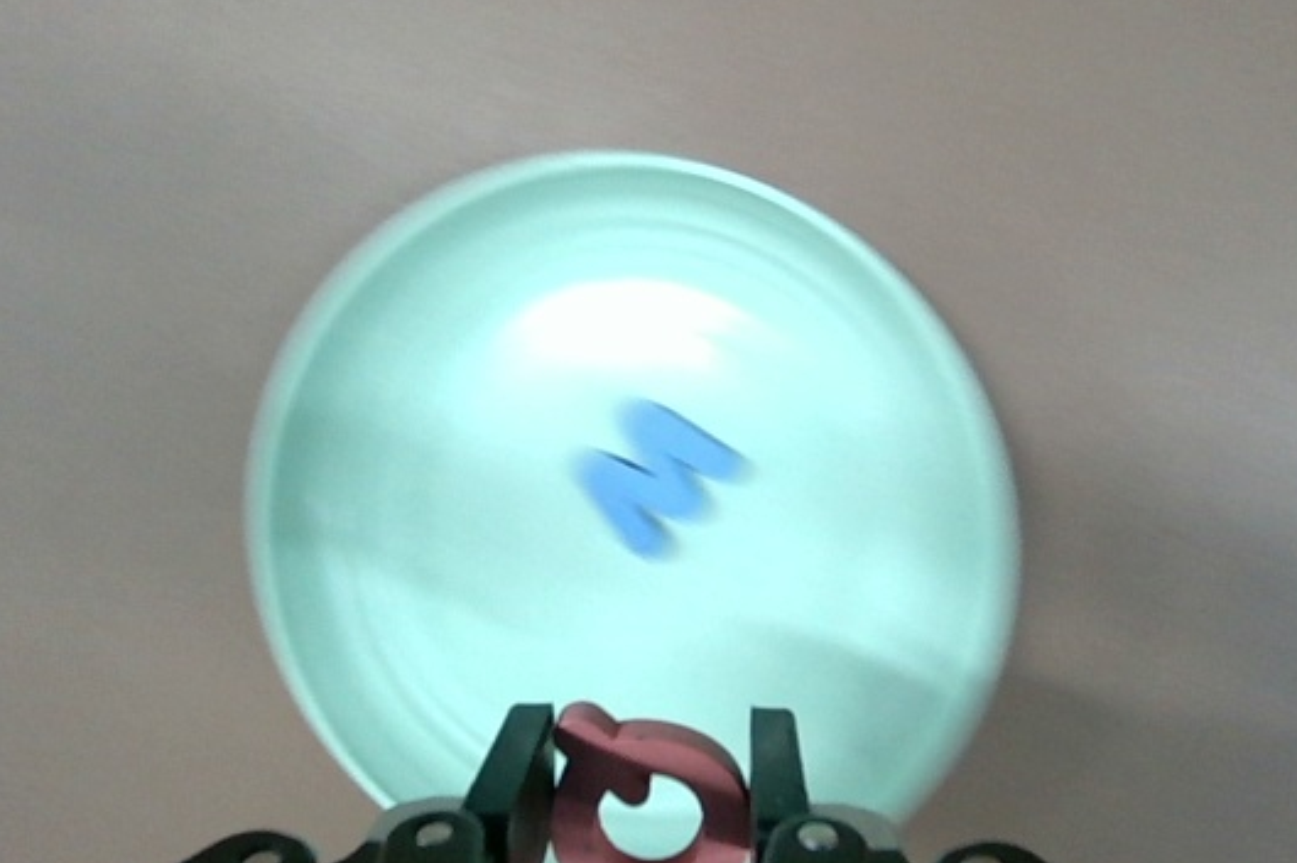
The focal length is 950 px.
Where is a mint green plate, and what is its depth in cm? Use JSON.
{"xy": [496, 523], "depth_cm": 27.0}
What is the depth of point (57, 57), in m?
0.279
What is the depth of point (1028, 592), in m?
0.257
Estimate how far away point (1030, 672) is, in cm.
25.9
